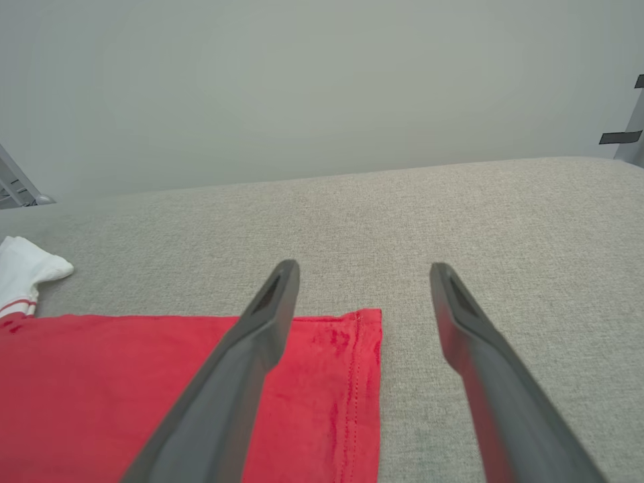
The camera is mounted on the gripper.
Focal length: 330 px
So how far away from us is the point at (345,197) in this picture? ~34.8 cm
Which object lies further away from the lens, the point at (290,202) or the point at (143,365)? The point at (290,202)
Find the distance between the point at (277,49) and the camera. ~49.4 cm
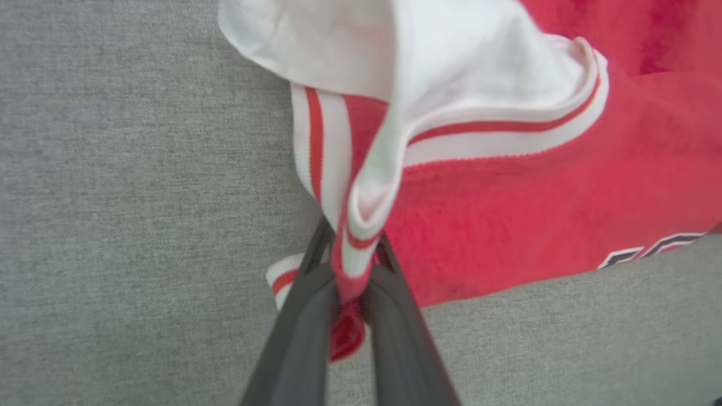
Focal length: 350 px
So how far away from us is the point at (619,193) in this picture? ~16.3 cm
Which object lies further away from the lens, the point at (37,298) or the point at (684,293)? The point at (684,293)
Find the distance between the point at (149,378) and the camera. ~11.8 cm
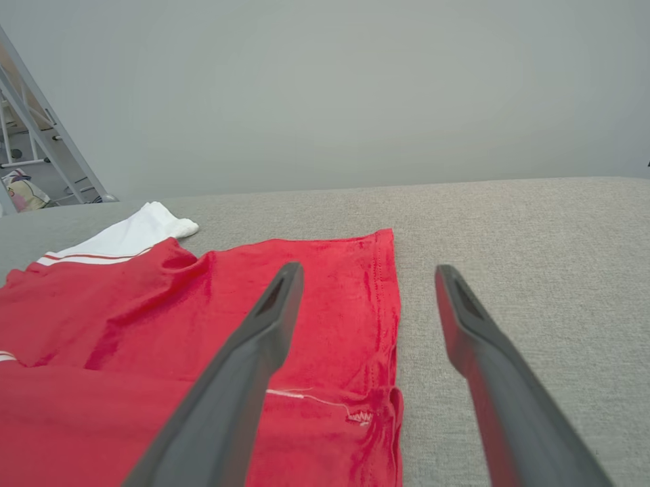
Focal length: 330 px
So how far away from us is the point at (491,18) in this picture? ~43.2 cm
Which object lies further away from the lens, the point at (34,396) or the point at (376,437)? The point at (34,396)
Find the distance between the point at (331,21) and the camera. ~48.9 cm
